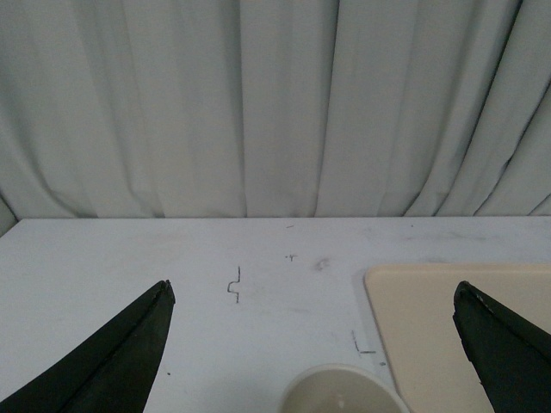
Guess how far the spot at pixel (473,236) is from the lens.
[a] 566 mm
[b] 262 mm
[a] 566 mm
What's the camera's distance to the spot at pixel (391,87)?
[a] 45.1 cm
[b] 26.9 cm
[a] 45.1 cm
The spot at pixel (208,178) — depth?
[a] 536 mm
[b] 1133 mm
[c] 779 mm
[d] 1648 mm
[a] 536 mm
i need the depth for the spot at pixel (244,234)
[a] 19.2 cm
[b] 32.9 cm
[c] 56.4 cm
[c] 56.4 cm
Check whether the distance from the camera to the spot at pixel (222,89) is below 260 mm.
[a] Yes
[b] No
[b] No
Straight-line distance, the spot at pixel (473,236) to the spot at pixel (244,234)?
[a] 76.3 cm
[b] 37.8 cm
[b] 37.8 cm
